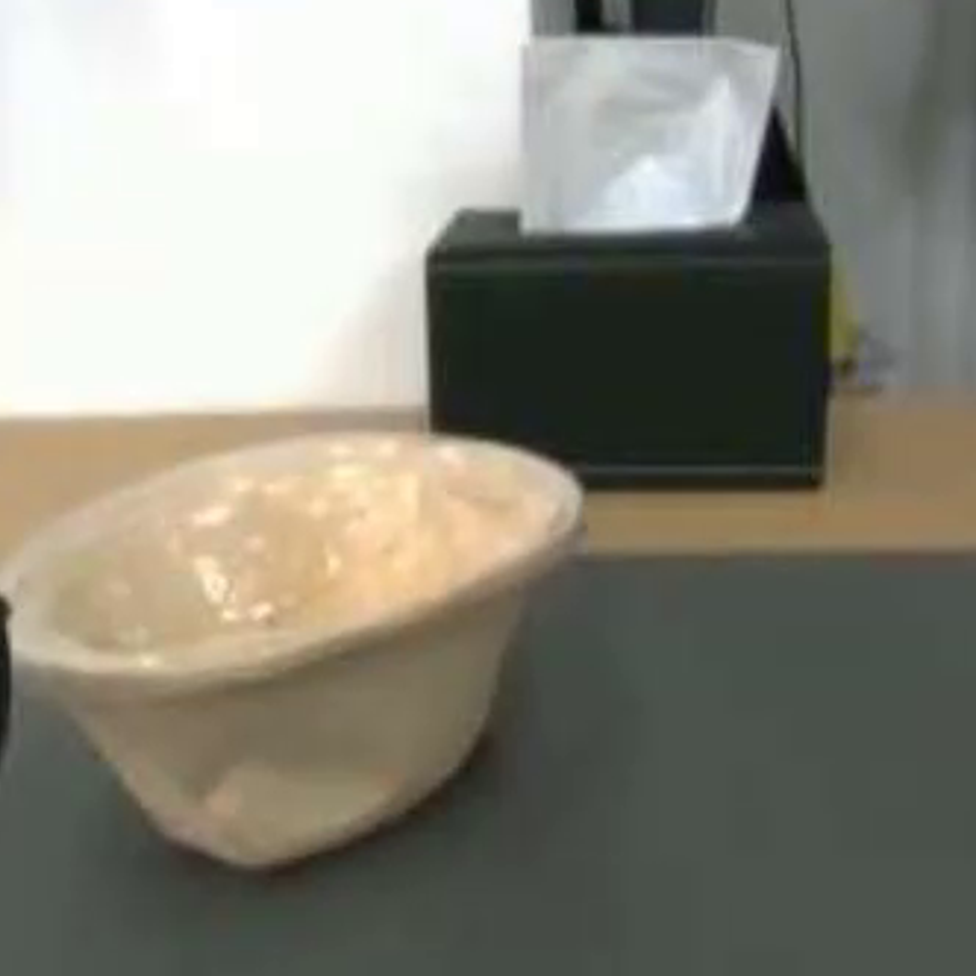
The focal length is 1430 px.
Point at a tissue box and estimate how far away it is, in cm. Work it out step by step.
Pixel: (627, 357)
Endpoints: (427, 345), (827, 345)
Size in pixels = 827 − 427 = 400 px
Physical size ≈ 19.9 cm
Distance = focal length × physical size / size in pixels = 1430 × 19.9 / 400 = 71.1 cm
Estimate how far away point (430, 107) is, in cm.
85.3
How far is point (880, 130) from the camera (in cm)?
285.9
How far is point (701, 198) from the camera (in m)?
0.749
